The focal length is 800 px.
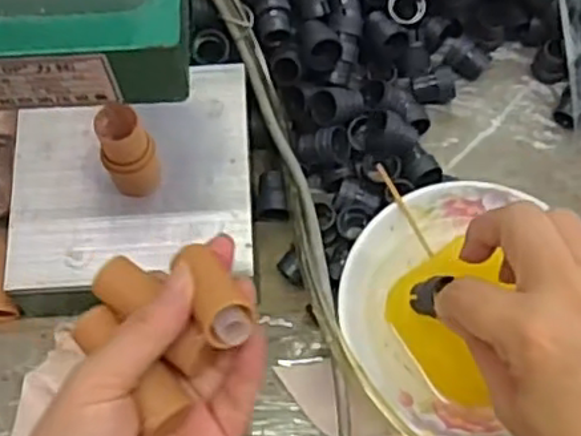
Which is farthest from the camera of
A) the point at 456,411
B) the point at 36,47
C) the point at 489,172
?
the point at 489,172

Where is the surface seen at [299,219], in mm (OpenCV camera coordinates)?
(5, 1, 422)

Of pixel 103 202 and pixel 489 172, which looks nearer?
pixel 103 202

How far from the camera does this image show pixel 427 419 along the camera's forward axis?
0.39 m

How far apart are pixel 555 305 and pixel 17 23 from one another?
0.22 m

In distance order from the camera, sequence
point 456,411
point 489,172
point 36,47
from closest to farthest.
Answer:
point 36,47 < point 456,411 < point 489,172

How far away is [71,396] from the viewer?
292 millimetres

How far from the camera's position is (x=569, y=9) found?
0.44 metres

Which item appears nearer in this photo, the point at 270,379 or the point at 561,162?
the point at 270,379

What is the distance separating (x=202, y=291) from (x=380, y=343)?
0.13 meters

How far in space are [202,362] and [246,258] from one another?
0.222 ft

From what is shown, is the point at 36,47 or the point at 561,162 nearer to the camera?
the point at 36,47

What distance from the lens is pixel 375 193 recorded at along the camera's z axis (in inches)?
17.36

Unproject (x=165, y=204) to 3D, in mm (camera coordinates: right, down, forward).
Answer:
(-63, -7, 402)

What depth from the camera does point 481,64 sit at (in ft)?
1.56

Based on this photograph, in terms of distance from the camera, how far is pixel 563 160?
468 millimetres

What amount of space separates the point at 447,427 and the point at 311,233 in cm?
11.6

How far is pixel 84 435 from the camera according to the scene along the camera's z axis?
28.9 centimetres

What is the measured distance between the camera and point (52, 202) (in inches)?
15.92

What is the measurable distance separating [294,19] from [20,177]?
6.72 inches

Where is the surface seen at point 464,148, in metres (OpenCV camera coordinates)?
(0.101, -0.040, 0.468)

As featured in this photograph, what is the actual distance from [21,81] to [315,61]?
0.716 feet

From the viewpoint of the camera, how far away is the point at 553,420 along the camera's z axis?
317 millimetres
